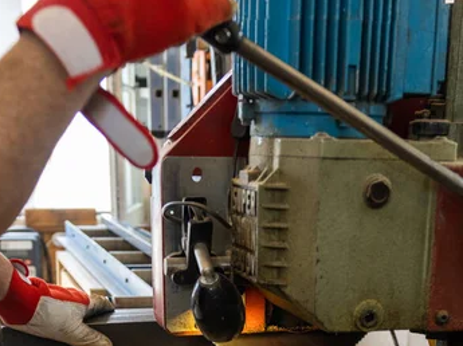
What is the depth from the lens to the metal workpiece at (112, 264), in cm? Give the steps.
Edge pixels: (69, 222), (148, 307)
Real span across the view ≈ 34.3 cm
Apparent span = √((148 - 69)² + (307 - 222)²) = 116 px
Focal length ≈ 650 px
Distance = focal length × real span / apparent span = 650 × 34.3 / 116 = 192.2 cm
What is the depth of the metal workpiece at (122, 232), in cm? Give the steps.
Edge pixels: (99, 215), (151, 248)
Real span across the view ≈ 22.3 cm
Apparent span = √((151 - 99)² + (248 - 215)²) = 62 px
Distance = focal length × real span / apparent span = 650 × 22.3 / 62 = 233.8 cm
